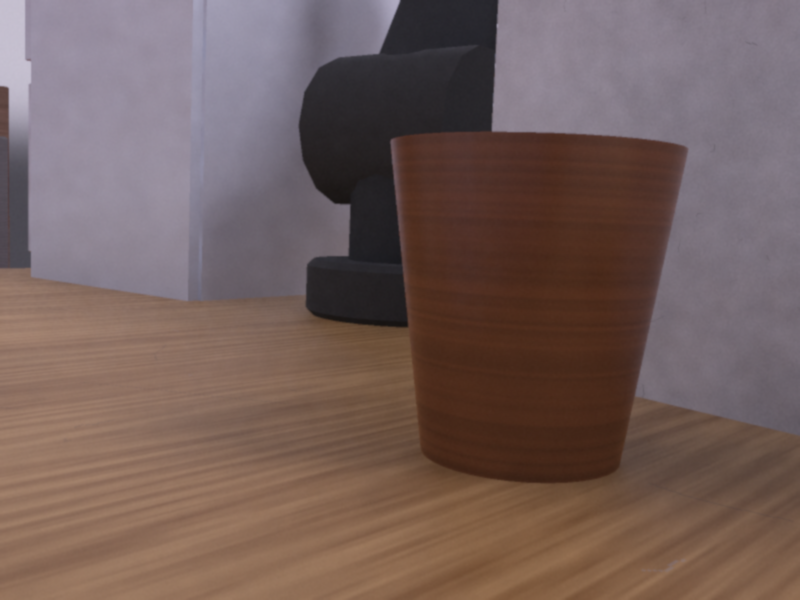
nearer of the cup at (531, 293) and the spot at pixel (70, 222): the cup at (531, 293)
farther one between the spot at pixel (676, 226) and the spot at pixel (489, 171): the spot at pixel (676, 226)
the spot at pixel (234, 37) distance to camera: 595 millimetres
dist the spot at pixel (234, 37) to the spot at pixel (676, 226): 390 millimetres
the spot at pixel (116, 530) depth: 169 millimetres
true distance the spot at pixel (186, 140) to the cup at (531, 293): 434 millimetres
